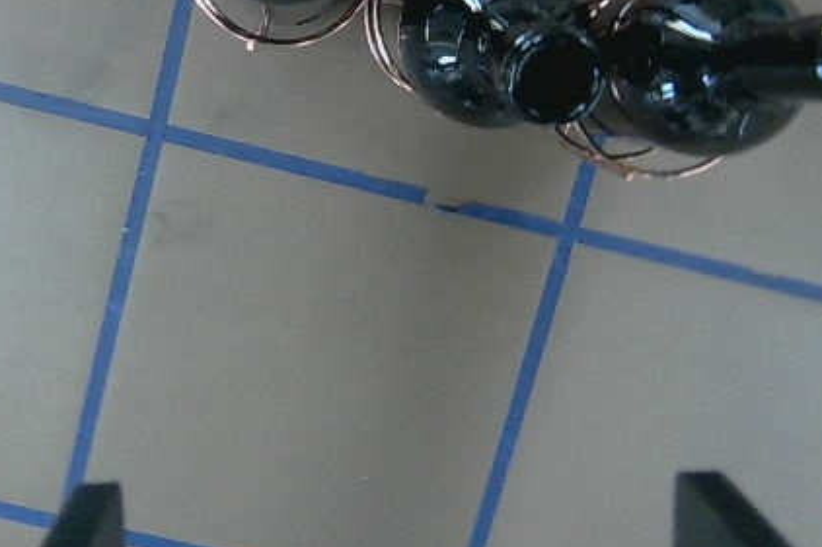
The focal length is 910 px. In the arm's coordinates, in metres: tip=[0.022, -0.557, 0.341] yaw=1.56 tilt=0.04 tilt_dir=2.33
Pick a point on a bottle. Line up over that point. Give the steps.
Bottle: at (713, 59)
Where the gripper would land: (329, 218)
Gap right in the picture ≈ 0.121 m
Gap up in the picture ≈ 0.079 m
Picture right, in the arm's axes = (cos(yaw), sin(yaw)) = (cos(1.56), sin(1.56)) = (0.011, 1.000)
Picture up, in the arm's axes = (-sin(yaw), cos(yaw)) = (-1.000, 0.011)
Move = gap right · picture right + gap up · picture up = 0.121 · (0.011, 1.000) + 0.079 · (-1.000, 0.011) = (-0.078, 0.122) m
New position = tip + move = (0.022, -0.557) + (-0.078, 0.122) = (-0.056, -0.435) m
Length of the move = √((-0.078)² + 0.122²) = 0.145 m
Lined up to begin with (within 0.02 m)? 0.145 ≥ 0.02, so no
